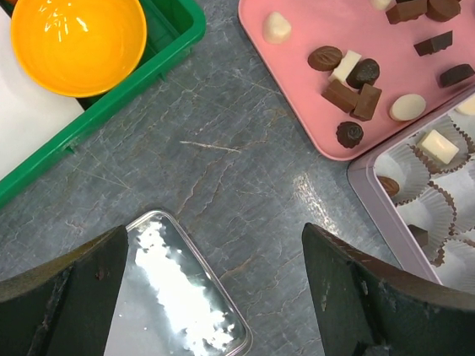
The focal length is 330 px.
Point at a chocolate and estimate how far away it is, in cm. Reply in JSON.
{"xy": [357, 81], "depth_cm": 36.0}
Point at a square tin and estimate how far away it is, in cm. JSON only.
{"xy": [375, 208], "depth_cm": 34.7}
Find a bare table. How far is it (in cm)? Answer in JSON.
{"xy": [222, 148], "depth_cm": 36.5}
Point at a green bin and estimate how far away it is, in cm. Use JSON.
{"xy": [175, 25], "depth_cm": 35.1}
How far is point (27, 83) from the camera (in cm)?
34.5
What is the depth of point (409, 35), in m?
0.37
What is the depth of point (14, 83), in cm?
34.5
